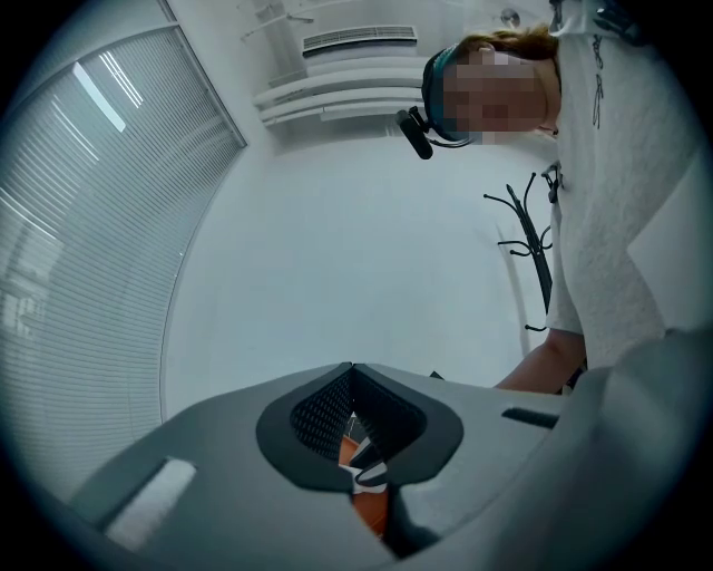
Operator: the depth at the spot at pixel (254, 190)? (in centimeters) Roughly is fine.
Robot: Maybe 120 centimeters.
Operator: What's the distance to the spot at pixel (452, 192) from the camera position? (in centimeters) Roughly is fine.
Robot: Roughly 89 centimeters from the viewpoint.
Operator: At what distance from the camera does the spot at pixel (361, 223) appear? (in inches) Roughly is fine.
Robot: It's about 36 inches away.
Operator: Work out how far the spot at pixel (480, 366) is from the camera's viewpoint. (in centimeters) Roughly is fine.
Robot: Depth: 58 centimeters.
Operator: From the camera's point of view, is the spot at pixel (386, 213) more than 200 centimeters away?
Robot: no
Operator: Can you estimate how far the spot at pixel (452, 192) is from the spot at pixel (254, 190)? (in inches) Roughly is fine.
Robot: 59 inches or so.
